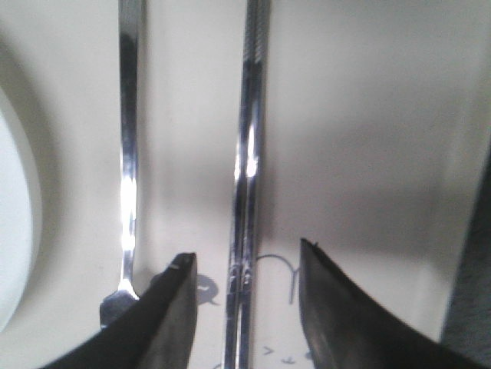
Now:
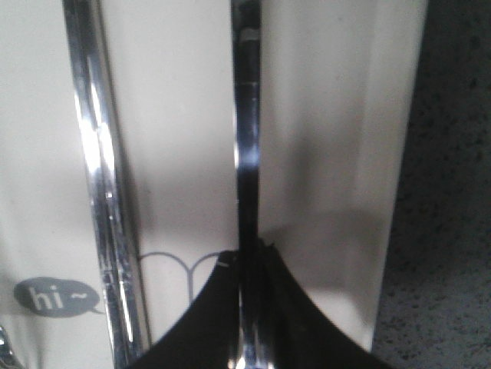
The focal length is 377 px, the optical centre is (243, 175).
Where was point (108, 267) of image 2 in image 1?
[236, 263]
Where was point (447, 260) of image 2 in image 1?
out of view
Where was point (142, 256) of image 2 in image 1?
[259, 257]
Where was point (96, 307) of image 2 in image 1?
[213, 299]
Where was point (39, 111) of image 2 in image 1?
[205, 141]
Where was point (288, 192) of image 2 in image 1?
[382, 214]
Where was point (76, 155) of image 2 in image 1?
[225, 175]
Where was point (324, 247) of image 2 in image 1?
[405, 260]
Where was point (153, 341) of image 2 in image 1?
[256, 331]
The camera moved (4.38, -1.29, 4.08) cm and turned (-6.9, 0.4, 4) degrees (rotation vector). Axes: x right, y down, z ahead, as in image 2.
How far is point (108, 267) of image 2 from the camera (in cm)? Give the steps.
Same point in image 1: (236, 263)
Lens distortion: small
With the camera's turn undone = (236, 263) rotated by (6.9, -0.4, -4) degrees = (238, 217)
Disparity in x = 238 - 108 = 130 px
Pixels from centre = 238 - 243 = -5 px
Depth = (focal length · move right - pixels from centre · move ahead) / disparity = (377 · 4.38 - (-5) · 4.08) / 130 = (1651.26 - (-20.4)) / 130 = 1671.66 / 130 = 12.9 cm
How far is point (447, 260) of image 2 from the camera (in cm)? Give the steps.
Same point in image 1: out of view, so can't triangulate
Depth by eye ≈ 12.9 cm
